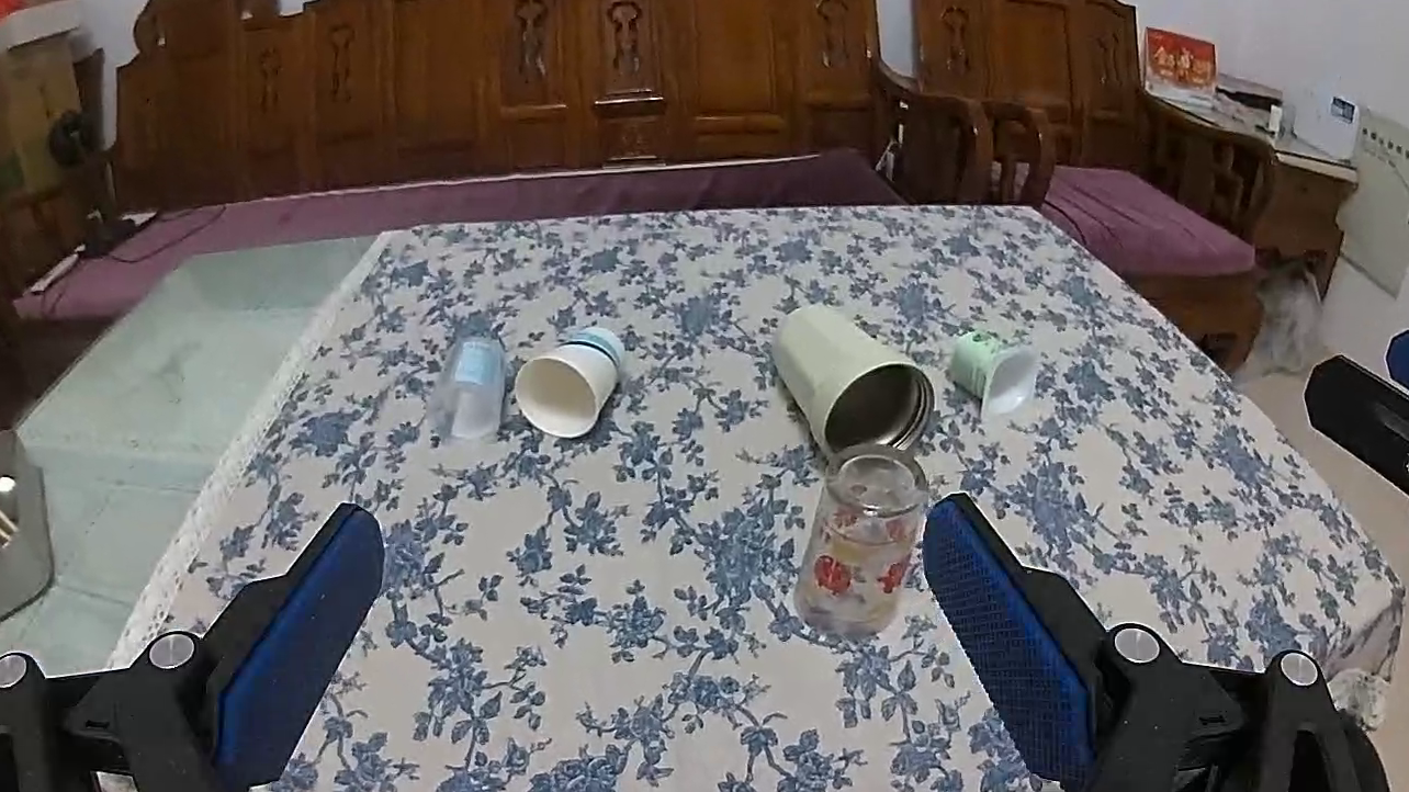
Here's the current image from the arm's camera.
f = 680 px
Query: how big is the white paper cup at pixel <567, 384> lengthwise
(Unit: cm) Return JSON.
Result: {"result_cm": 9.6}
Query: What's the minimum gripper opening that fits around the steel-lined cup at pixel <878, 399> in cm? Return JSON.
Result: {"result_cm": 8.3}
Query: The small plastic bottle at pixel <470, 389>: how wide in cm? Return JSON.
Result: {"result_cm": 5.3}
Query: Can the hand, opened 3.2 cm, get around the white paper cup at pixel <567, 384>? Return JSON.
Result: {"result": false}
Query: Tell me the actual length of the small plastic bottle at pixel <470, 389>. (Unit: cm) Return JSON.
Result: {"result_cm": 8.8}
